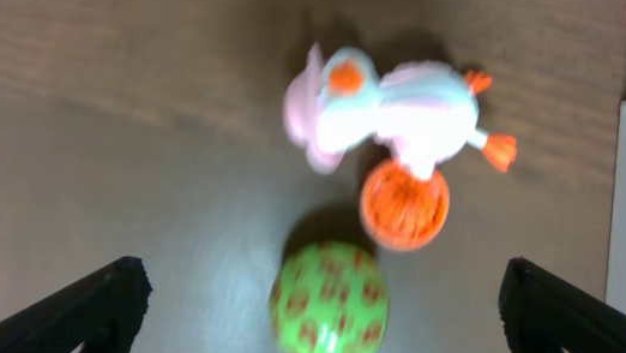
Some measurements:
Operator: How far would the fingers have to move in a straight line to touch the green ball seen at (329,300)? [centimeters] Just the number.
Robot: 10.3
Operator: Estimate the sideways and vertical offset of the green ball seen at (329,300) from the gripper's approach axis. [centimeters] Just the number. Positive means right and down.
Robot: [0.6, 8.0]
